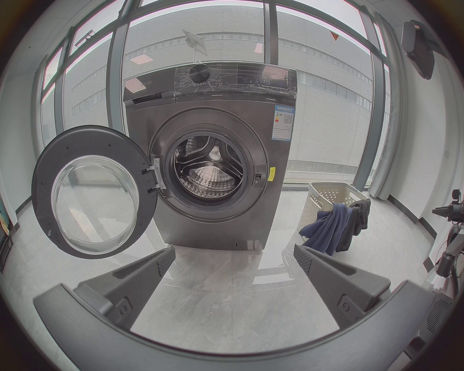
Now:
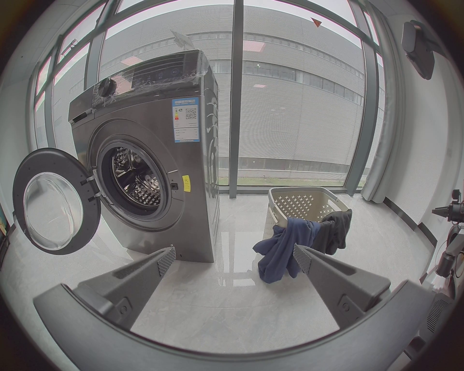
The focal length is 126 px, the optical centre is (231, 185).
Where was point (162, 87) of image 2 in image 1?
[269, 92]
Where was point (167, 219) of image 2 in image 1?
[238, 208]
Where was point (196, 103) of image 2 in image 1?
[292, 112]
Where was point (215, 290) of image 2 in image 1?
[270, 274]
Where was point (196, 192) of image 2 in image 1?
[277, 182]
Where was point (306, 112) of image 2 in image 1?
[325, 118]
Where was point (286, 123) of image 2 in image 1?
[308, 127]
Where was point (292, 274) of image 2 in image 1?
[330, 252]
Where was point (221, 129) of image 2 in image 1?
hidden
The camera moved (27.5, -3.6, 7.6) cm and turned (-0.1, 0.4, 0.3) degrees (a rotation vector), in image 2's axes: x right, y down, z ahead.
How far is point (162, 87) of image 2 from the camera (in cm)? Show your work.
In image 1: (269, 92)
Lens distortion: too large to triangulate
Estimated depth ≈ 23.2 cm
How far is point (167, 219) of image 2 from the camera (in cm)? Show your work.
In image 1: (238, 208)
Lens distortion: too large to triangulate
Estimated depth ≈ 44.8 cm
